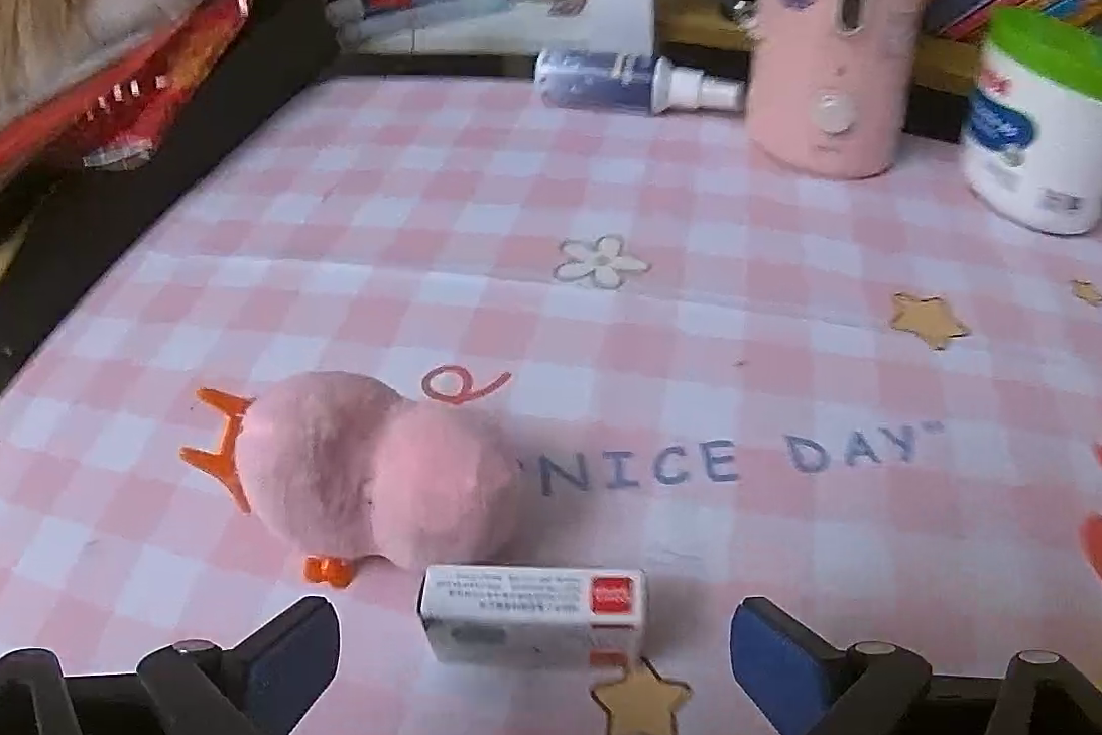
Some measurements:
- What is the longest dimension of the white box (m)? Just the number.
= 0.054
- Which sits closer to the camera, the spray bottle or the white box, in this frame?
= white box
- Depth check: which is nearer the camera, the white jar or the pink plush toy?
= pink plush toy
